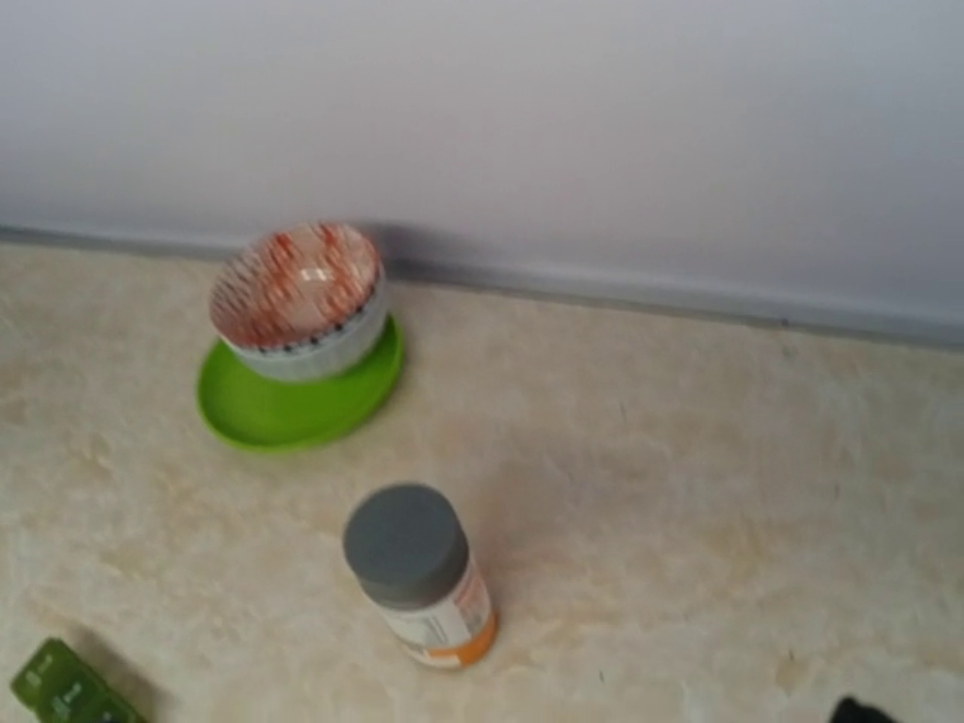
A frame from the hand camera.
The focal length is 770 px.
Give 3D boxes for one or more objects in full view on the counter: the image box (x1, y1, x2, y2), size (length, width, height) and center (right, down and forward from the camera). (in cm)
- bottle with gray lid: [343, 482, 496, 669]; [5.2, 4.9, 10.9]; [-2.5, 11.1, 36.1] cm

